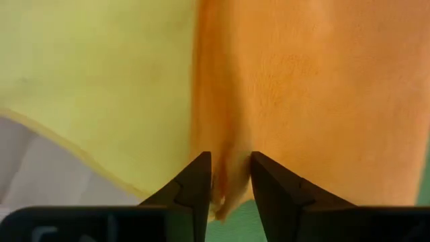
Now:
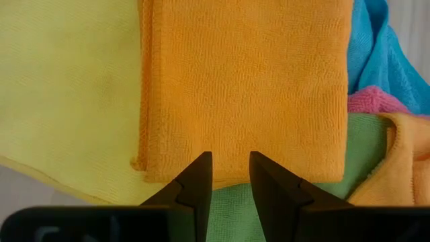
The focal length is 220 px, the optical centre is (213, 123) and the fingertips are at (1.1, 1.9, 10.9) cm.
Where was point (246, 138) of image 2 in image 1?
[294, 150]
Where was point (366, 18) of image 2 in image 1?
out of view
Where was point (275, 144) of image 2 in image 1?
[327, 159]
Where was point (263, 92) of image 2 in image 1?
[317, 99]
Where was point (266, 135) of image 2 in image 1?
[317, 148]
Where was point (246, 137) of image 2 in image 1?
[294, 149]
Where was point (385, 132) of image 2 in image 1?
out of view
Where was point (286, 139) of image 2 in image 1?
[342, 155]
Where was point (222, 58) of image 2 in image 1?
[278, 59]
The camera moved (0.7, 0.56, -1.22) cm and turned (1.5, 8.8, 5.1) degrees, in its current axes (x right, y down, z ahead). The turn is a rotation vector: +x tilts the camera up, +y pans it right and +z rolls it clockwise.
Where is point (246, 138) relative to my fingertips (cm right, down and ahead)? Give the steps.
In image 1: (294, 150)
Lens distortion: small
With the camera's turn undone = (294, 150) rotated by (-1.5, -8.8, -5.1) degrees = (260, 149)
Disparity in x = 260 - 246 = 14 px
Pixels from centre = 260 - 213 = 47 px
Depth = (focal length * move right - pixels from centre * move ahead) / disparity = (220 * 0.7 - 47 * (-1.22)) / 14 = (154 - (-57.34)) / 14 = 211.34 / 14 = 15.1 cm
Right of the camera = (x - centre x) * depth / focal length = (246 - 213) * 15.1 / 220 = 2.3 cm
Down from the camera = (y - centre y) * depth / focal length = (138 - 123) * 15.1 / 220 = 1.0 cm
From the fingertips = (right, down, depth) - fingertips = (2.3, 1.0, 15.1) - (1.1, 1.9, 10.9) = (1.2, -0.9, 4.2) cm
Would the fingertips close on that exact spot? no
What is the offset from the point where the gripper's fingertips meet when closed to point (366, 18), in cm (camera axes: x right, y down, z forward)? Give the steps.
In image 1: out of view, so can't triangulate
Estimated depth: about 19.6 cm
Right of the camera: about 13.9 cm
Down from the camera: about -9.5 cm
From the fingertips = (right, down, depth) - fingertips = (13.9, -9.5, 19.6) - (1.1, 1.9, 10.9) = (12.8, -11.4, 8.7) cm
Would the fingertips close on that exact spot? no
